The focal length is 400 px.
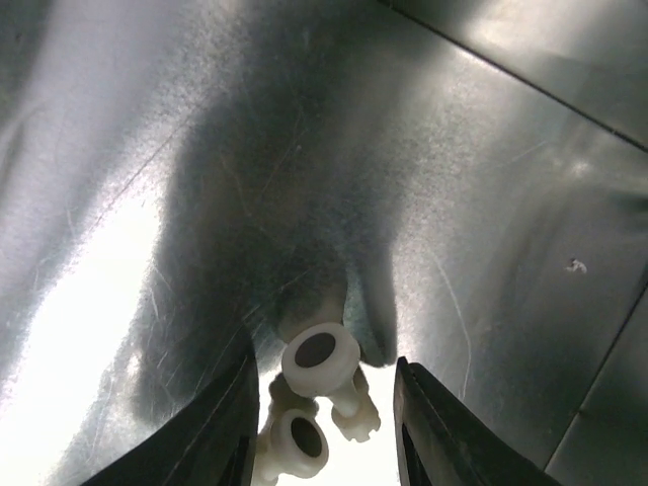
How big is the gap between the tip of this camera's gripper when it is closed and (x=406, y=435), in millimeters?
22

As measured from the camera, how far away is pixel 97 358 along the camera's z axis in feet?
0.294

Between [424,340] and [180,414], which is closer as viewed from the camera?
[180,414]

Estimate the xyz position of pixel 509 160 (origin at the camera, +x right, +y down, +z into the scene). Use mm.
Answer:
(44, -21, 95)

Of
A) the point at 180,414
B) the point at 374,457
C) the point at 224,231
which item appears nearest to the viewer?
the point at 180,414

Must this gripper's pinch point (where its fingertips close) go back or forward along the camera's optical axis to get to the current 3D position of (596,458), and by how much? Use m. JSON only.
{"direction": "forward", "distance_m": 0.029}

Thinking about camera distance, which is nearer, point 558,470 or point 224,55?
point 224,55

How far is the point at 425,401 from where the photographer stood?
7.0 centimetres

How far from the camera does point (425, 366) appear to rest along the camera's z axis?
0.105 meters

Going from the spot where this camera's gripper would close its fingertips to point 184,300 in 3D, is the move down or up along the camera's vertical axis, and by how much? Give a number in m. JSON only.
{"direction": "up", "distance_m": 0.021}

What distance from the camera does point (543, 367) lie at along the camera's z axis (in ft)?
0.365

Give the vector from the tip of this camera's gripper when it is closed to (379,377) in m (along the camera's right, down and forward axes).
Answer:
(0.013, 0.001, 0.008)

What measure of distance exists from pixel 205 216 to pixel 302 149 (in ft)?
0.084

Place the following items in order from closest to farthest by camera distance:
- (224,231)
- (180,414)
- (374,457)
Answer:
(180,414)
(224,231)
(374,457)

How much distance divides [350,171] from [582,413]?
0.340 feet

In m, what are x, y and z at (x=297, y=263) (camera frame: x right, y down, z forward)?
(-0.007, 0.004, 0.093)

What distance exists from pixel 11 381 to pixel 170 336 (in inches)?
1.39

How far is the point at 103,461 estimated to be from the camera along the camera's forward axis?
0.311 feet

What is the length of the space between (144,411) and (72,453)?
19 mm

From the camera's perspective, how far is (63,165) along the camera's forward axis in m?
0.080

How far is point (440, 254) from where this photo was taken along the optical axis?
98 millimetres

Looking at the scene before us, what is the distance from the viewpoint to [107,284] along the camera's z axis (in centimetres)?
8.6

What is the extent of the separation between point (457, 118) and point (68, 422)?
0.114m

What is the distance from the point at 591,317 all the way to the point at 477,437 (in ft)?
0.242

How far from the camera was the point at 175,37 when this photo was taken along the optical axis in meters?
0.078

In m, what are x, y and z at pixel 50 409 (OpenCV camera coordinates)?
(-0.063, 0.038, 0.090)

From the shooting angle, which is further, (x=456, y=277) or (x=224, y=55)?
(x=456, y=277)
